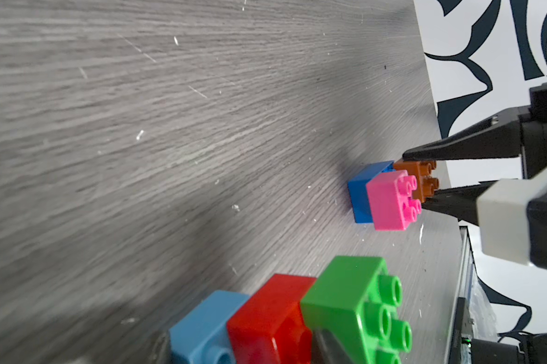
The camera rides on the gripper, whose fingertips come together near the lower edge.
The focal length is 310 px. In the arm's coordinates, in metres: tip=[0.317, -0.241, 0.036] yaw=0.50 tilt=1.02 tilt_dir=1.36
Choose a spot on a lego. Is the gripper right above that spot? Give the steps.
Lego: pixel (270, 336)
Going straight down, the gripper lands at: (230, 353)
Error right in the picture ≈ -0.003 m
Error up in the picture ≈ 0.007 m
Picture right, in the arm's axes = (cos(yaw), sin(yaw)) = (cos(0.50), sin(0.50)) = (0.878, 0.479)
Picture up, in the arm's axes = (-sin(yaw), cos(yaw)) = (-0.479, 0.878)
Move = error right · picture right + error up · picture up = -0.003 · (0.878, 0.479) + 0.007 · (-0.479, 0.878) = (-0.006, 0.005) m
New position = tip + move = (0.317, -0.241) + (-0.006, 0.005) = (0.311, -0.236) m
Length of the move = √((-0.006)² + 0.005²) = 0.008 m
Lined up (within 0.02 m)? 0.008 < 0.02, so yes
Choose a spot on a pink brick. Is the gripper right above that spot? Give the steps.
Pink brick: pixel (394, 206)
Going straight down, the gripper lands at: (230, 353)
Error right in the picture ≈ 0.139 m
Error up in the picture ≈ 0.055 m
Picture right, in the arm's axes = (cos(yaw), sin(yaw)) = (cos(0.50), sin(0.50)) = (0.878, 0.479)
Picture up, in the arm's axes = (-sin(yaw), cos(yaw)) = (-0.479, 0.878)
Move = error right · picture right + error up · picture up = 0.139 · (0.878, 0.479) + 0.055 · (-0.479, 0.878) = (0.096, 0.115) m
New position = tip + move = (0.317, -0.241) + (0.096, 0.115) = (0.413, -0.126) m
Length of the move = √(0.096² + 0.115²) = 0.150 m
Lined up (within 0.02 m)? 0.150 ≥ 0.02, so no
